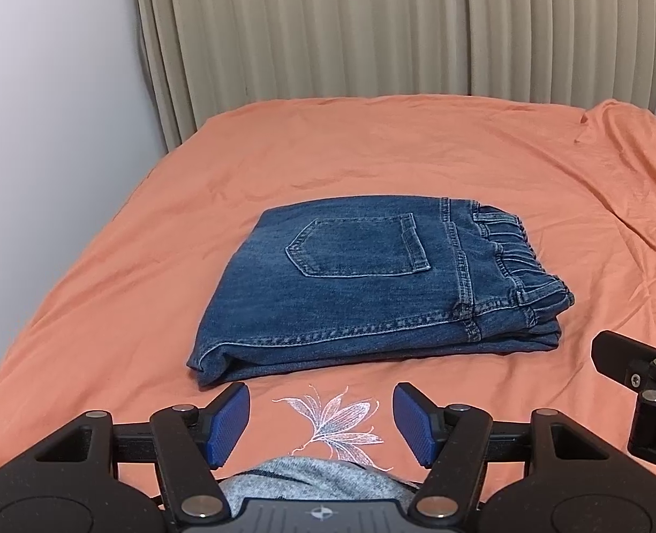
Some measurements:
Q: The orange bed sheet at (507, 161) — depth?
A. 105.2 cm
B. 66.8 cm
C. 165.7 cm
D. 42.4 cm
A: B. 66.8 cm
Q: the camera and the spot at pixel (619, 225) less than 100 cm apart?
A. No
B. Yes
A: B. Yes
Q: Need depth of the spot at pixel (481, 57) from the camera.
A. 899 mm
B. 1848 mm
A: A. 899 mm
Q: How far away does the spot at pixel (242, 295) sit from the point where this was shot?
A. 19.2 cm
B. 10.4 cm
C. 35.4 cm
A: C. 35.4 cm
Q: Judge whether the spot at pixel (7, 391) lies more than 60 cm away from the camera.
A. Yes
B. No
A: B. No
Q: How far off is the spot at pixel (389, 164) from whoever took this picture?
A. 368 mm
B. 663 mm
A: B. 663 mm
